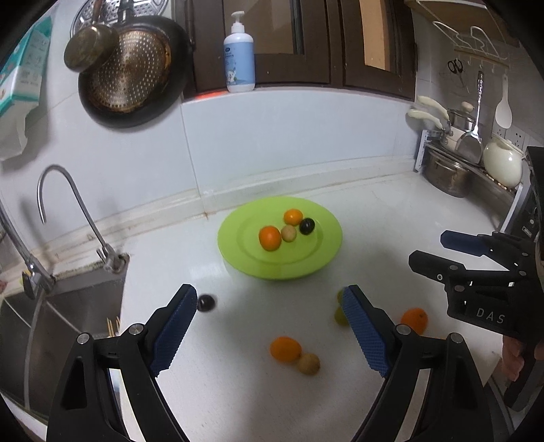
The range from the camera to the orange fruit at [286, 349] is 201 millimeters.
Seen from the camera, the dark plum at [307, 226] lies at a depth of 365 millimeters.
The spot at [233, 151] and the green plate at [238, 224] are 154 millimeters apart.
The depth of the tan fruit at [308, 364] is 186 millimeters.
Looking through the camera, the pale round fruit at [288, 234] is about 354 millimeters away.
